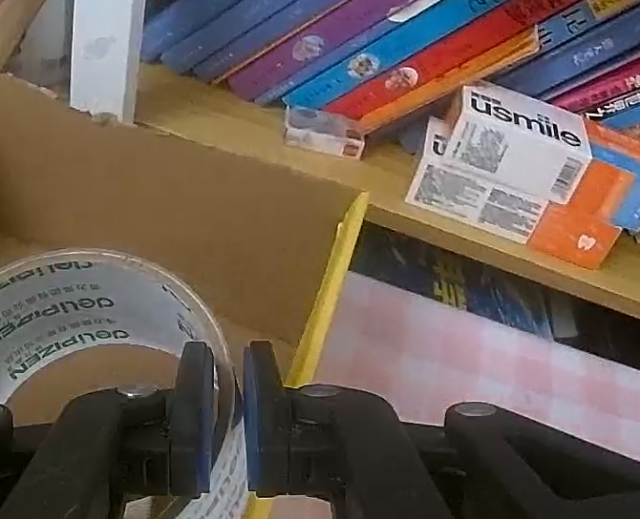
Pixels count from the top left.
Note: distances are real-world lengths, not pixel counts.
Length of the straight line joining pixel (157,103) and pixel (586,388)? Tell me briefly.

35.2 cm or so.

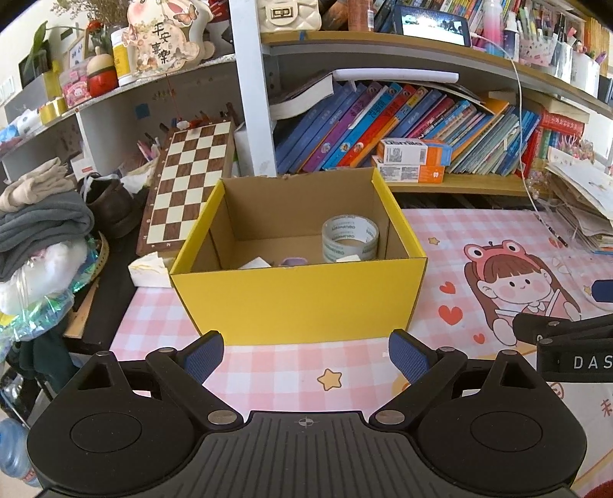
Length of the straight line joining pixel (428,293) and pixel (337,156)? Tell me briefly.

33.6 cm or so.

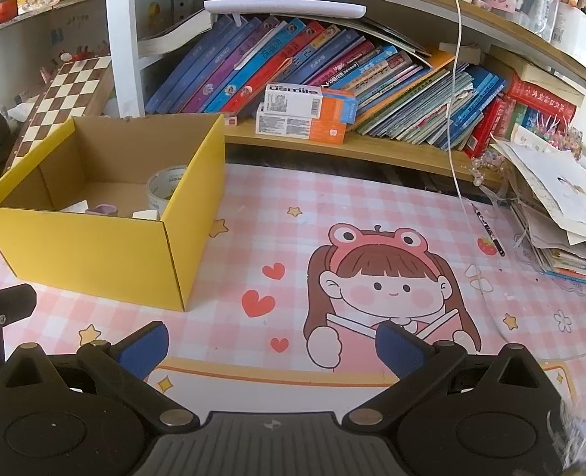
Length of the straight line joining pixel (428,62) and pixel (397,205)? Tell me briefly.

25.4 cm or so.

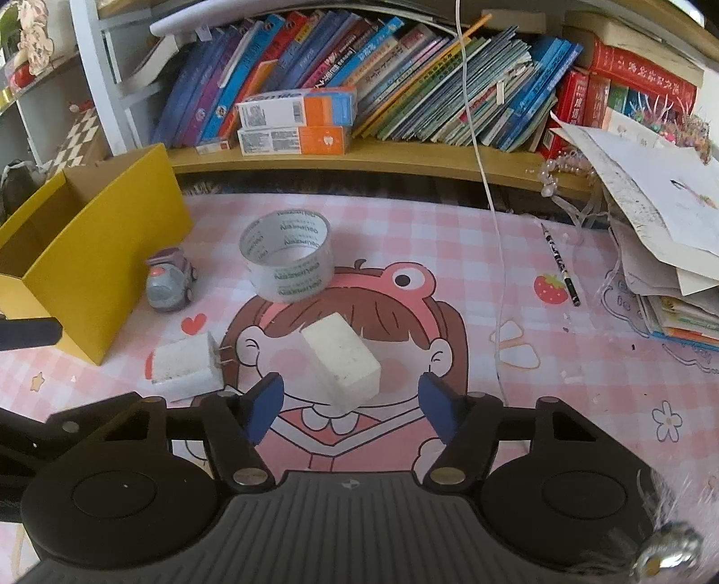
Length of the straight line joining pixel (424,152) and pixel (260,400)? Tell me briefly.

38.2 cm or so.

